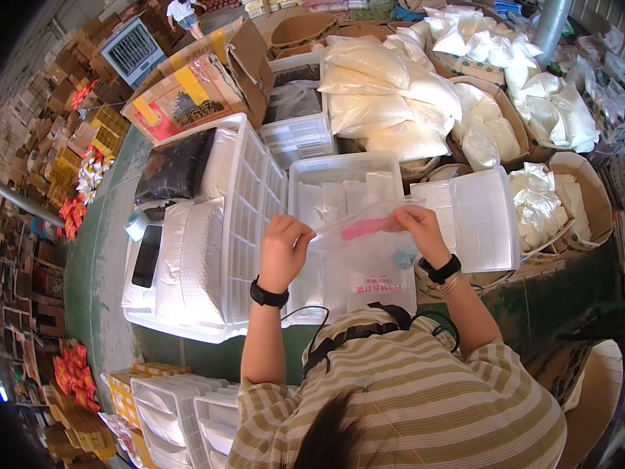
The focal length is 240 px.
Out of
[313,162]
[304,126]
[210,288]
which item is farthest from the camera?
[313,162]

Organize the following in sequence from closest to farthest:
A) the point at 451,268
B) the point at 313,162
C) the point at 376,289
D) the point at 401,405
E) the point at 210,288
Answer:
the point at 401,405 → the point at 451,268 → the point at 210,288 → the point at 376,289 → the point at 313,162

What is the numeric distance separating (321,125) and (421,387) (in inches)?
33.65

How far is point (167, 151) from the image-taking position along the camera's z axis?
54.9 cm

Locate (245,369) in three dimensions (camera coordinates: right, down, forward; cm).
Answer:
(-11.7, 22.8, 34.8)

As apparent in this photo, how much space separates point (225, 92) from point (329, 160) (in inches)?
18.25

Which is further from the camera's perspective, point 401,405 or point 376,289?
point 376,289

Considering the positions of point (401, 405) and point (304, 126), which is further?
point (304, 126)

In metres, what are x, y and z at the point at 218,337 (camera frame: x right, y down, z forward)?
(-0.201, 0.215, 0.445)

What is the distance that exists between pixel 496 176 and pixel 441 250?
629 millimetres

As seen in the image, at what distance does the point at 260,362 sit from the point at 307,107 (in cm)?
85.1

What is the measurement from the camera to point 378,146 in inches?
35.13

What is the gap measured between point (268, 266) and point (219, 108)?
1.952ft

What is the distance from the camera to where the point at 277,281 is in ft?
1.16

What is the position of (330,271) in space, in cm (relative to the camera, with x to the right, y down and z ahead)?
(5.9, 12.0, 77.5)

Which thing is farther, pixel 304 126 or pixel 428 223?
pixel 304 126

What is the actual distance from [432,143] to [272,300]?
86.0 centimetres

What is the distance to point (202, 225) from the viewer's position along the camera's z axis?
470 millimetres

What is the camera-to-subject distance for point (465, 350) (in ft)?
1.02

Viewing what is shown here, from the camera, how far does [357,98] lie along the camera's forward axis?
2.490 feet

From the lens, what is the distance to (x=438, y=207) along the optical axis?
34.56 inches

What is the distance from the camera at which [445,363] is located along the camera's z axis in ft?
0.68

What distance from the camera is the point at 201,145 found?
547mm
